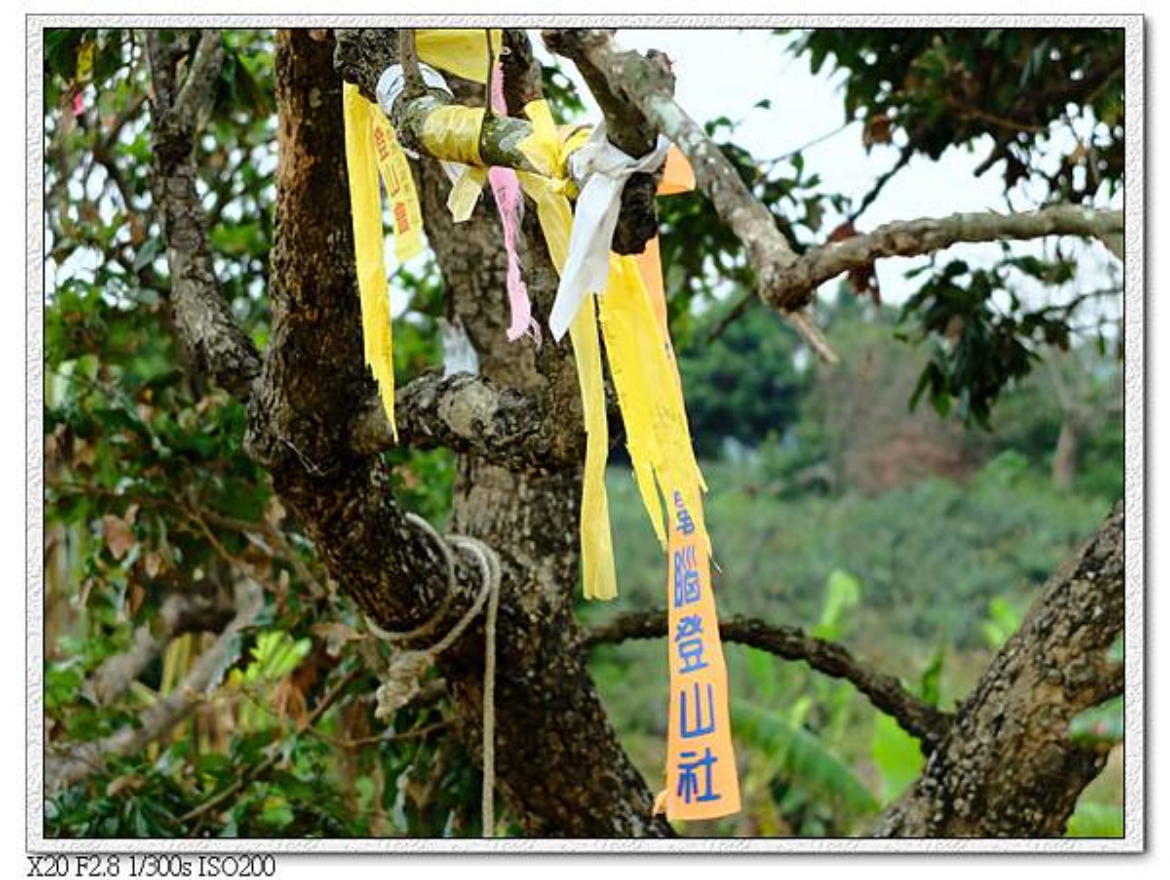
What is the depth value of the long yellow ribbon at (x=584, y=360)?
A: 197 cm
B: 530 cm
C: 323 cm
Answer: A
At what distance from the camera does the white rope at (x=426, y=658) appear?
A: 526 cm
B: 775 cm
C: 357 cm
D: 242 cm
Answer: D
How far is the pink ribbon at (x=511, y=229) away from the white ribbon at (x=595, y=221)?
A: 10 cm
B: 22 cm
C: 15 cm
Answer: B
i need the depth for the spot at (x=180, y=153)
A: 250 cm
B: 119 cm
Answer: A
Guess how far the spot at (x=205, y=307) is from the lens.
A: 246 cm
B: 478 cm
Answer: A
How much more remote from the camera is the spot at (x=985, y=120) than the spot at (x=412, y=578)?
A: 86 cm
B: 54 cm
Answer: B
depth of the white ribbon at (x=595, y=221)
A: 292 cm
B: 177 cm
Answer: B
